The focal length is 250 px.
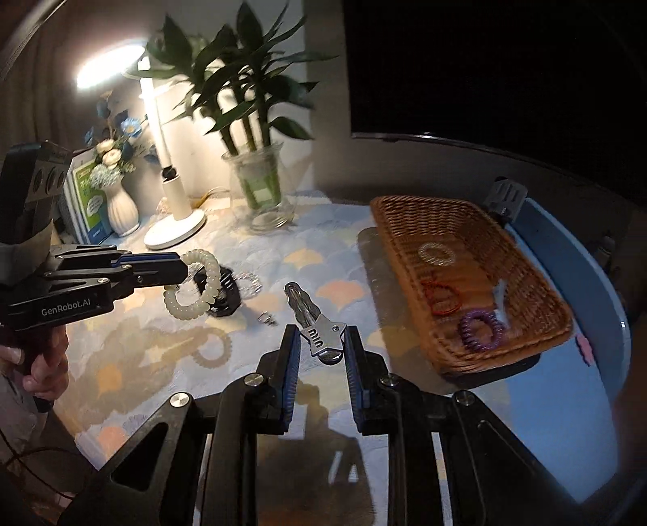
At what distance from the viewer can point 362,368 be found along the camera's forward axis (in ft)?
0.29

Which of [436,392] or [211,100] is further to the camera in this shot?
[211,100]

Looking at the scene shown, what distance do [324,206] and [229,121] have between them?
26.4 cm

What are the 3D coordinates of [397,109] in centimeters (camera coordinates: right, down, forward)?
(11.8, -25.1, 32.1)

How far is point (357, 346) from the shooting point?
102mm

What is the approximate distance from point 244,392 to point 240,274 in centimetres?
30.4

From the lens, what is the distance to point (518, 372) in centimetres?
18.7

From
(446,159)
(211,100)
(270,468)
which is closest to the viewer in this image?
(270,468)

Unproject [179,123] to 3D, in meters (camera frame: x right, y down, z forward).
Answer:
(-0.358, -0.365, 0.467)

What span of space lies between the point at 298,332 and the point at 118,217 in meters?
0.71

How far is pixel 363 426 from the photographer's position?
2.62 inches

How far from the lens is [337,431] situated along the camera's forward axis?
0.576 ft

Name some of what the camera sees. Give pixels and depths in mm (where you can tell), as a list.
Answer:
- small ring (267, 320)
- wicker basket (404, 219): 378 mm
- purple coil (481, 328): 222 mm
- clear ring (436, 255)
- white flower vase (119, 211): 508 mm
- silver hair clip (313, 324): 130 mm

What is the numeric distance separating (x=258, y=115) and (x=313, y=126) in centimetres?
15.8

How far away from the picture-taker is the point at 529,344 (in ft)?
0.48

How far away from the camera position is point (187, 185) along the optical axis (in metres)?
0.57

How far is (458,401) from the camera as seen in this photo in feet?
0.21

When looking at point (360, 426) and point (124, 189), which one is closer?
point (360, 426)
